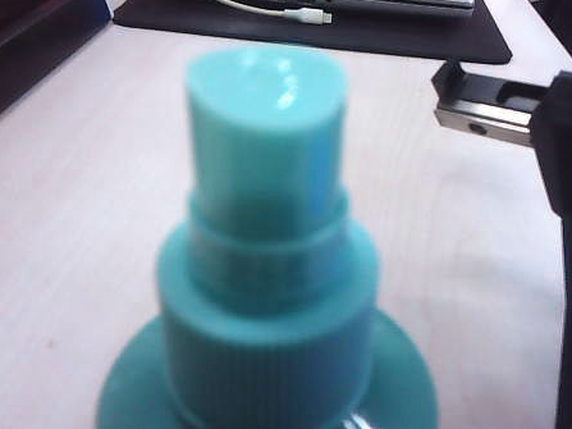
Which is the far one, the spot at pixel (371,209) or the spot at pixel (356,346)?
Answer: The spot at pixel (371,209)
Quick one: depth of the spot at pixel (168,18)?
Answer: 15.7 inches
From where this photo was taken, how far away is the spot at pixel (37,156)?
Answer: 10.2 inches
please estimate depth for the spot at pixel (13,264)
Answer: 8.1 inches
So how far is the spot at pixel (371,209) from the spot at pixel (129,83)?
Answer: 6.4 inches
Guess how far the spot at pixel (129,83) is from the lens.
Answer: 12.7 inches
Distance between the spot at pixel (526,419) and the spot at pixel (356,346) please
Answer: 4.4 inches
